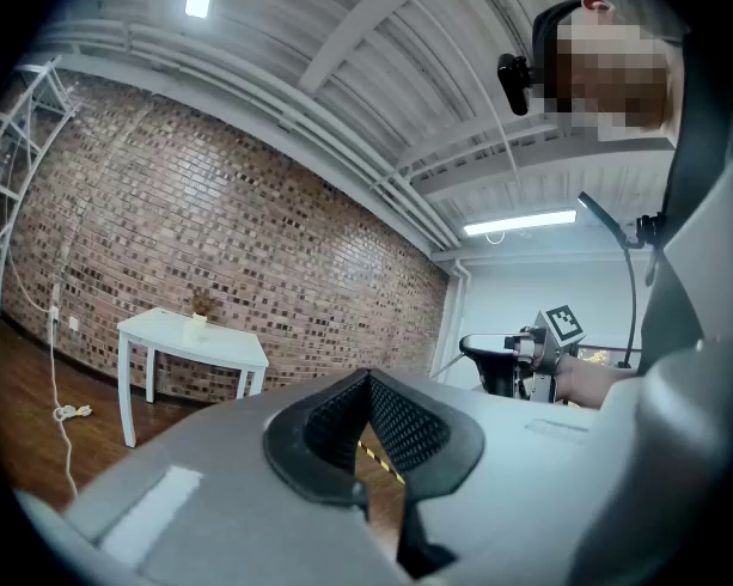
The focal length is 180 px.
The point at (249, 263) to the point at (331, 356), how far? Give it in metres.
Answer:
The point at (331, 356) lies at a distance from the point at (249, 263) of about 1.2 m.
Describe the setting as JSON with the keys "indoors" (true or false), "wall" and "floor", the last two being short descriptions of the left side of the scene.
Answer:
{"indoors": true, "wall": "multi-toned brown brick", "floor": "brown, wood-look"}
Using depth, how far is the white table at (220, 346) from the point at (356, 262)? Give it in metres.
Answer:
A straight line from the white table at (220, 346) to the point at (356, 262) would be 1.5 m long.
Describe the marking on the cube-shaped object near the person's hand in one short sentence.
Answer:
It has a black-and-white square marker pattern, like a fiducial tag.
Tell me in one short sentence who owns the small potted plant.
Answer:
The photo can't show who owns the potted plant, so I can't tell.
